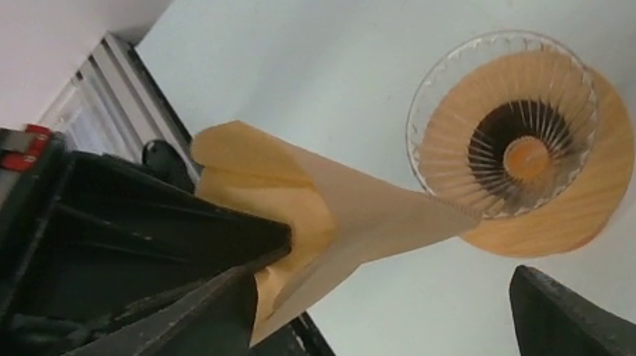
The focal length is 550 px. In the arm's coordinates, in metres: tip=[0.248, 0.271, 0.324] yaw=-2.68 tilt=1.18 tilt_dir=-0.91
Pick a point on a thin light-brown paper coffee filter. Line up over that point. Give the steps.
Thin light-brown paper coffee filter: at (350, 219)
Going straight down, the gripper lands at: (564, 327)
Error right in the picture ≈ -0.009 m
Error up in the picture ≈ 0.017 m
Picture right, in the arm's axes = (cos(yaw), sin(yaw)) = (cos(-2.68), sin(-2.68)) = (-0.895, -0.445)
Picture up, in the arm's axes = (-sin(yaw), cos(yaw)) = (0.445, -0.895)
Move = error right · picture right + error up · picture up = -0.009 · (-0.895, -0.445) + 0.017 · (0.445, -0.895) = (0.016, -0.011) m
Target = tip + move = (0.248, 0.271) + (0.016, -0.011) = (0.264, 0.260) m
Distance to move = √(0.016² + (-0.011)²) = 0.019 m
Lined up already (within 0.02 m)? 0.019 < 0.02, so yes
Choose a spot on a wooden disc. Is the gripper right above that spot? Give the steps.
Wooden disc: at (563, 226)
Going straight down, the gripper lands at: (564, 327)
Error right in the picture ≈ 0.025 m
Error up in the picture ≈ 0.047 m
Picture right, in the arm's axes = (cos(yaw), sin(yaw)) = (cos(-2.68), sin(-2.68)) = (-0.895, -0.445)
Picture up, in the arm's axes = (-sin(yaw), cos(yaw)) = (0.445, -0.895)
Move = error right · picture right + error up · picture up = 0.025 · (-0.895, -0.445) + 0.047 · (0.445, -0.895) = (-0.001, -0.053) m
Target = tip + move = (0.248, 0.271) + (-0.001, -0.053) = (0.247, 0.218) m
Distance to move = √((-0.001)² + (-0.053)²) = 0.053 m
Lined up (within 0.02 m)? 0.053 ≥ 0.02, so no
